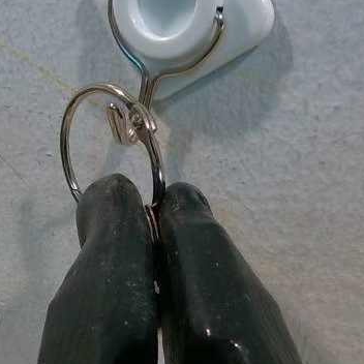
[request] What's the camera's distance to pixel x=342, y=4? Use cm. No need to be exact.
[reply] 9
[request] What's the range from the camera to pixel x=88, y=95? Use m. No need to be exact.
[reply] 0.12
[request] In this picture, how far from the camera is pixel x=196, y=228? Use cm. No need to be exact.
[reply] 10
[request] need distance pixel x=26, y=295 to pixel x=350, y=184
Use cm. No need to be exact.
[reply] 13
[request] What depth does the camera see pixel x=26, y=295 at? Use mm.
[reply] 164
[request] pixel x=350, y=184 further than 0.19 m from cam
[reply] no
